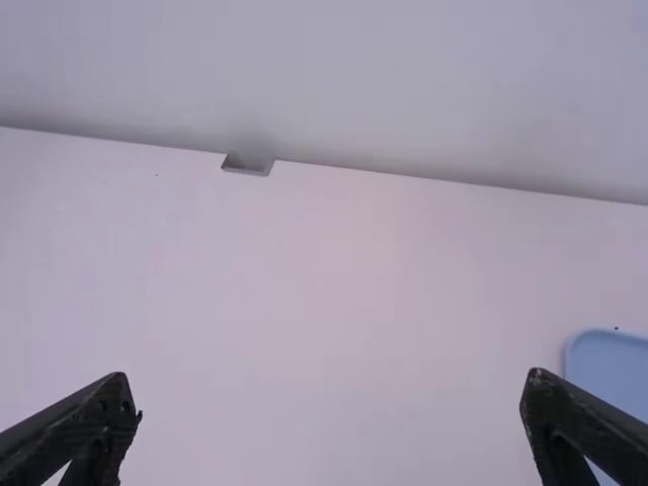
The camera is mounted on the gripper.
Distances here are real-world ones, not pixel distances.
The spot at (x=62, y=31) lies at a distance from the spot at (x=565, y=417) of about 24 in.
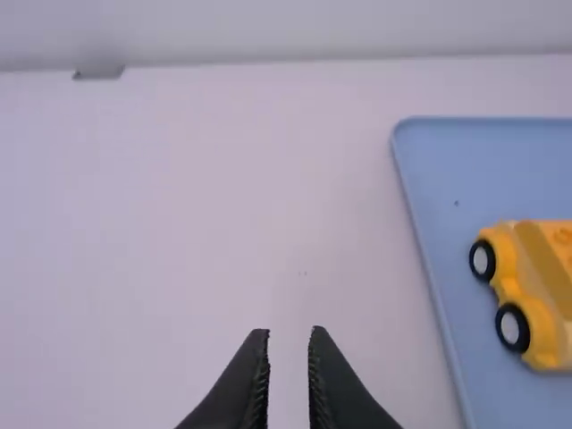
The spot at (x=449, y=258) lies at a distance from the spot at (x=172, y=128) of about 12 in.
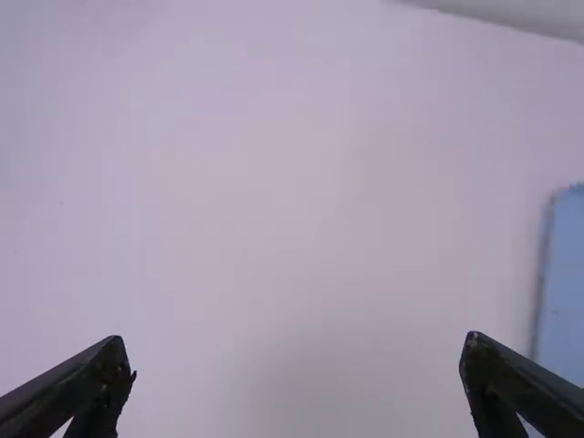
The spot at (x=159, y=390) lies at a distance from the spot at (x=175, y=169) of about 7 in.
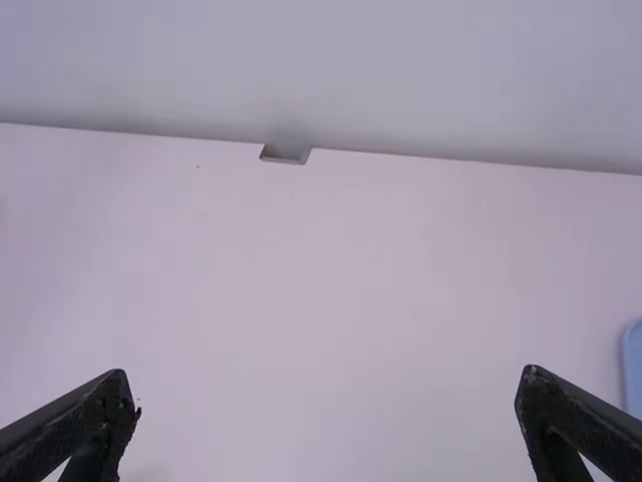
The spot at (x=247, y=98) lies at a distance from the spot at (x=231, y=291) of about 10 in.
